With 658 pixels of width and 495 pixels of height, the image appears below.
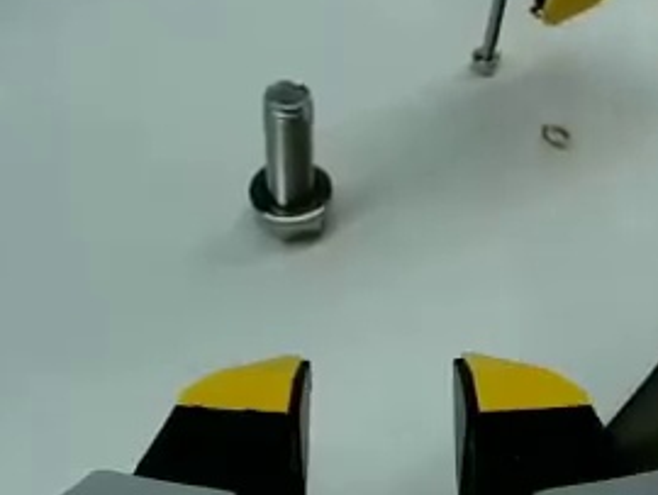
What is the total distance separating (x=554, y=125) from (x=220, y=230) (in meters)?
0.200

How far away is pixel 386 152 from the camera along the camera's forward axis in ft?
0.866

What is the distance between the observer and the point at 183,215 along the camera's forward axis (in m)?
0.235

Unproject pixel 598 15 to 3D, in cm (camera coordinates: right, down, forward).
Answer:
(24.1, -19.8, 38.1)

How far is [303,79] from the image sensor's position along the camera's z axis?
302 mm

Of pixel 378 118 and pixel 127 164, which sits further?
pixel 378 118

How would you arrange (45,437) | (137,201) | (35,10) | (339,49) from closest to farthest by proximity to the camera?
(45,437) → (137,201) → (339,49) → (35,10)

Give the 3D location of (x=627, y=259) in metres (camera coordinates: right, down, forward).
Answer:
(0.142, 0.012, 0.220)

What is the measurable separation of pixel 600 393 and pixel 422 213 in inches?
4.55

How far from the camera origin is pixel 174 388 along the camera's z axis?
185 mm

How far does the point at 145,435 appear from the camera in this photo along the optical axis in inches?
6.81

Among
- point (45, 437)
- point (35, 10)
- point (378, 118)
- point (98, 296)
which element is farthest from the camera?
point (35, 10)

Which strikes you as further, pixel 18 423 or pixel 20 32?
pixel 20 32

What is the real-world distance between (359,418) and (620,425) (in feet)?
0.335

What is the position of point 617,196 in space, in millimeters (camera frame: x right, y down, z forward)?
(154, -21, 246)

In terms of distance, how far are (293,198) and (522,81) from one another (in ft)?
0.626

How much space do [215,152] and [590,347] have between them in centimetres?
20.1

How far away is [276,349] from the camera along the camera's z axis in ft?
0.644

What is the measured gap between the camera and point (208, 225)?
0.762 ft

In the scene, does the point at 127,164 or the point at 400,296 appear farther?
the point at 127,164

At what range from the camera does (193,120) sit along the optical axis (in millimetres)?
276

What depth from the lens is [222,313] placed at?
205 mm

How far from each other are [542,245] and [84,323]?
205 mm
